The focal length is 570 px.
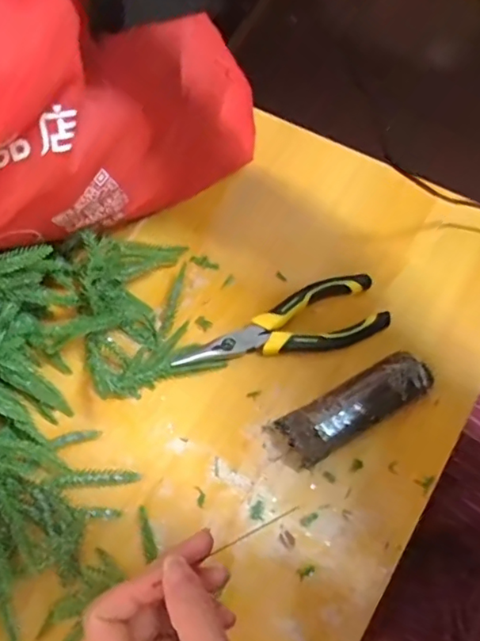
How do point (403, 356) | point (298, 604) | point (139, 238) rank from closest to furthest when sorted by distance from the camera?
point (298, 604)
point (403, 356)
point (139, 238)

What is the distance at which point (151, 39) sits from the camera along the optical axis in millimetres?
387

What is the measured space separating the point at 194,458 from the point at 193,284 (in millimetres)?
140

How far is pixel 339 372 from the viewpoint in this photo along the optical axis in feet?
1.416

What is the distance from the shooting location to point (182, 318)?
44.7 cm

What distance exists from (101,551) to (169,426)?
9.7 centimetres

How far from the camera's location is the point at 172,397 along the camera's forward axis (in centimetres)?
42.3

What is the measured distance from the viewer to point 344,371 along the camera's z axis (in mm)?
432

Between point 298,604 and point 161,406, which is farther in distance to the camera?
point 161,406

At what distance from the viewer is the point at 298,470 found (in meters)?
0.399

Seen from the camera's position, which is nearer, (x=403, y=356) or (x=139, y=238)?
(x=403, y=356)

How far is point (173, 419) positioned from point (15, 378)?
0.393 ft

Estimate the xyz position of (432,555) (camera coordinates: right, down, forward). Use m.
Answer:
(0.154, 0.188, 0.455)

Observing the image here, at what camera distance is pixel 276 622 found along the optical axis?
362 millimetres

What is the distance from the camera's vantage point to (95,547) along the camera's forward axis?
385 millimetres

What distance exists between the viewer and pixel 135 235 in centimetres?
48.7

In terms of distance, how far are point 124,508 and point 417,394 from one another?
0.725 feet

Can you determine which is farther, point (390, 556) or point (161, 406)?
point (161, 406)

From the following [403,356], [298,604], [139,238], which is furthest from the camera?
[139,238]

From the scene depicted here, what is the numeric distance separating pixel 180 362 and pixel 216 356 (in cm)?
2.7

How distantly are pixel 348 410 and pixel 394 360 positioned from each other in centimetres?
4.9

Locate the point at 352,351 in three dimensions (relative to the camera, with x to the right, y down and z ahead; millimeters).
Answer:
(85, 24, 434)

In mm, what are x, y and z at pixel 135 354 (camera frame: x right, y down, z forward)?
(-82, 27, 441)
